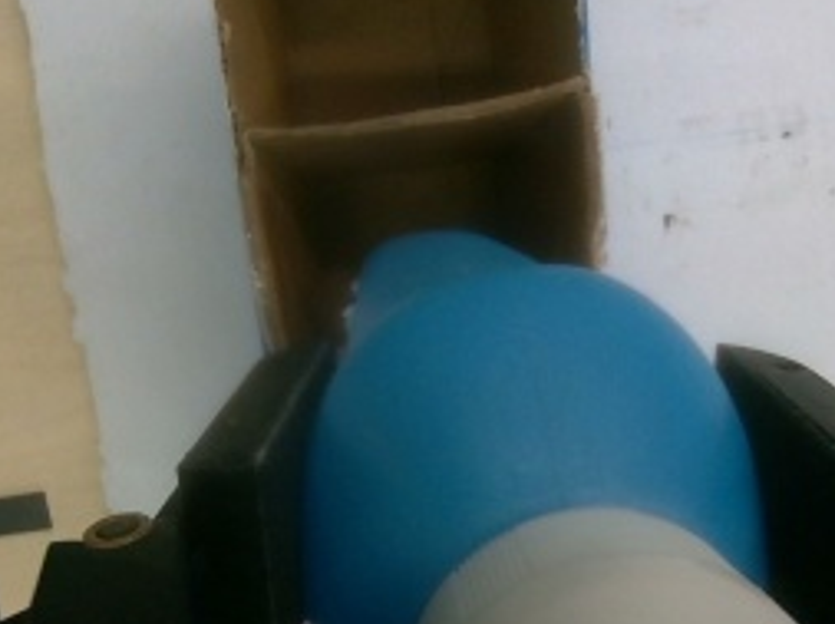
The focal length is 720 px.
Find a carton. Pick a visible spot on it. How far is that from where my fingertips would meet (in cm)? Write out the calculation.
Where the fingertips would meet: at (516, 418), depth ≈ 11.4 cm
Carton: at (424, 70), depth ≈ 34.8 cm
Ahead = object depth − fingertip depth = 34.8 − 11.4 = 23.4 cm
Right of the fingertips ≈ -2.5 cm
Down from the fingertips ≈ -15.3 cm
Total distance = √(ahead² + right² + down²) = √(23.4² + (-2.5)² + (-15.3)²) = 28.1 cm
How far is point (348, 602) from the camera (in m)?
0.078
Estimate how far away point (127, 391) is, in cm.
37.0
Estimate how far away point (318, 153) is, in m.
0.235
